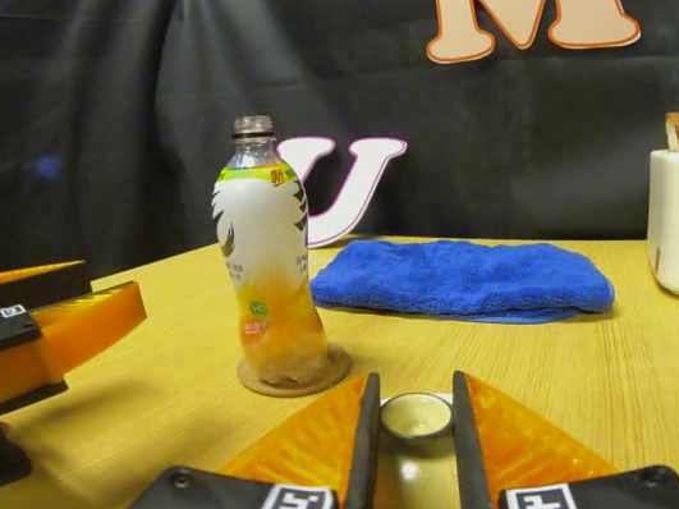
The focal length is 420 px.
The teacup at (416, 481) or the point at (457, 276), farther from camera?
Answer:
the point at (457, 276)
